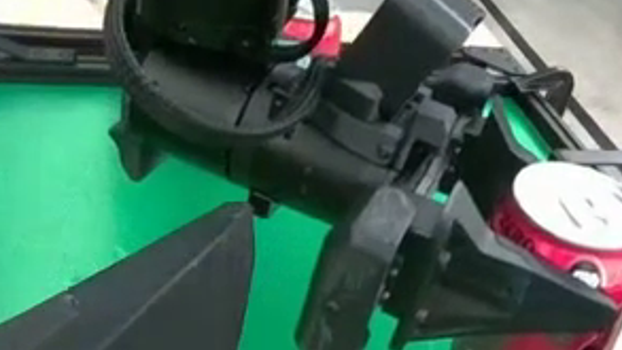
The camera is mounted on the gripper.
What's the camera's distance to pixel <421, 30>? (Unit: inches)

Roughly 9.5 inches from the viewpoint.

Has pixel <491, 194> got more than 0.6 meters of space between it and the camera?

No.

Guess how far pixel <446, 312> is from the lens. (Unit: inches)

It's roughly 9.5 inches from the lens.

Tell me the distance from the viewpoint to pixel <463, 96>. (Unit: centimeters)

It's about 31.7 centimeters away.

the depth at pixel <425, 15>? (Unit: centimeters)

Depth: 24.1 centimeters.

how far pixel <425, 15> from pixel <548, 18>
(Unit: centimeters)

About 313.4 centimeters apart.

